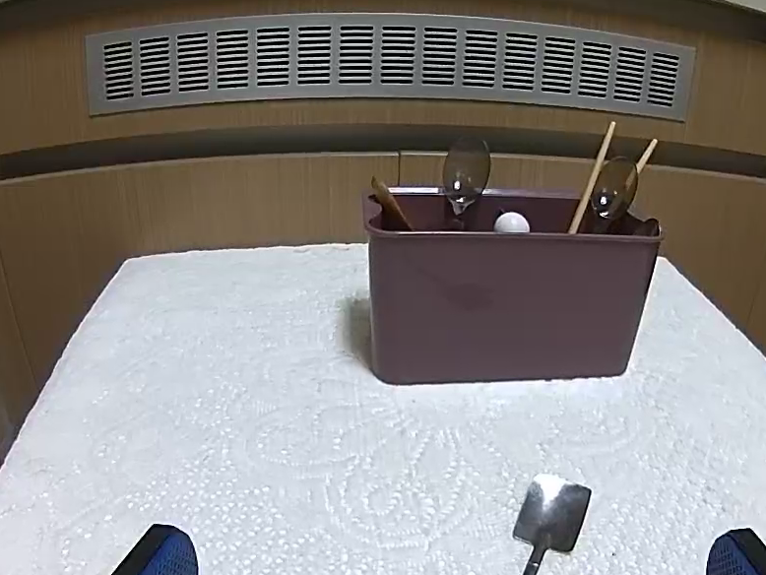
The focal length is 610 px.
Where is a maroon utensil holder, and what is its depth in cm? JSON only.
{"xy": [477, 303], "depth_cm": 36.8}
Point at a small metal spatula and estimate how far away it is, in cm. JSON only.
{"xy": [547, 521], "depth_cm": 29.2}
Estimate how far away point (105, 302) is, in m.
0.458
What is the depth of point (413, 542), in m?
0.282
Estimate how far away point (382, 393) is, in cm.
38.4
